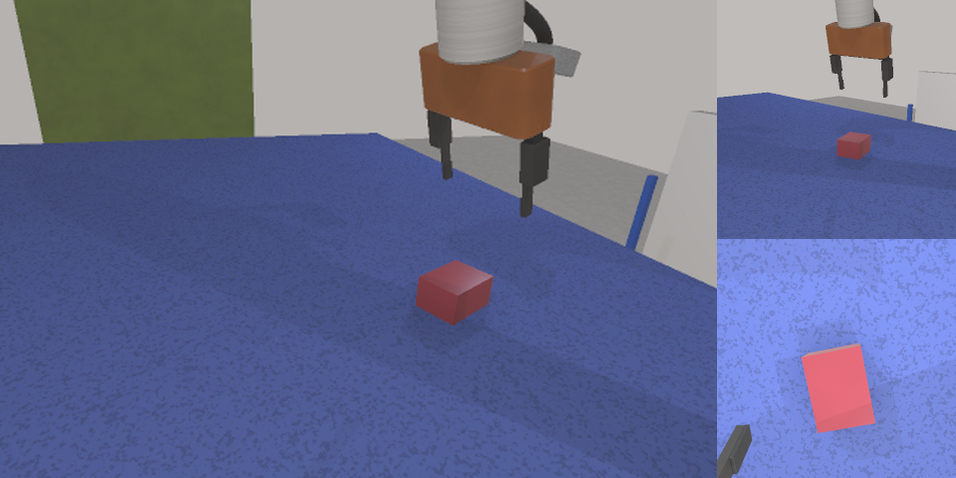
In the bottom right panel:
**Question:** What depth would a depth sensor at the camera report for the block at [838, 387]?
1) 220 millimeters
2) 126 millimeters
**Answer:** 1)

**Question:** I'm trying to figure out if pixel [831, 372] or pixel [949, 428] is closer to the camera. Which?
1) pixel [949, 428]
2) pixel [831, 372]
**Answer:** 2)

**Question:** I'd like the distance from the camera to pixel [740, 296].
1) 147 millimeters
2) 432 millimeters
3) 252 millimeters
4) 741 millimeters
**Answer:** 3)

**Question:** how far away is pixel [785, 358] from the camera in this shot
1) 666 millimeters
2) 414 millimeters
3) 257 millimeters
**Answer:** 3)

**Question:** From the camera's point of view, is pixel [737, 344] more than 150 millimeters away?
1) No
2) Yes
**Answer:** 2)

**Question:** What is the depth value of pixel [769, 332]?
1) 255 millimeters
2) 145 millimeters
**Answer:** 1)

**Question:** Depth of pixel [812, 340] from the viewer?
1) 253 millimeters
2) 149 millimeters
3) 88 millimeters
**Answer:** 1)

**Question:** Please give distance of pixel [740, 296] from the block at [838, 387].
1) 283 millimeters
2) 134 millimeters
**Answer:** 2)

